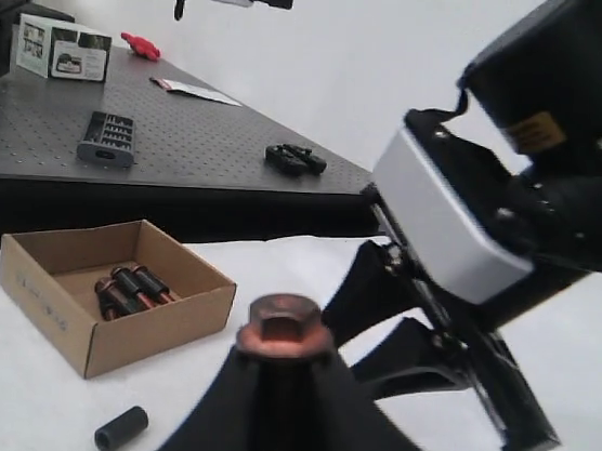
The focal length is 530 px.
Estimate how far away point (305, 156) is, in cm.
91.5
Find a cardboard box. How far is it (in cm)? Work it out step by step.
Position in the image: (56, 303)
Endpoints: (21, 309), (235, 287)
Apparent span = √((235 − 21)² + (309 − 287)²) = 215 px
Actual span ≈ 17.4 cm
Depth = focal length × actual span / apparent span = 530 × 17.4 / 215 = 42.9 cm
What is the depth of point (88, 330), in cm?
38.0
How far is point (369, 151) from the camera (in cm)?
106.4
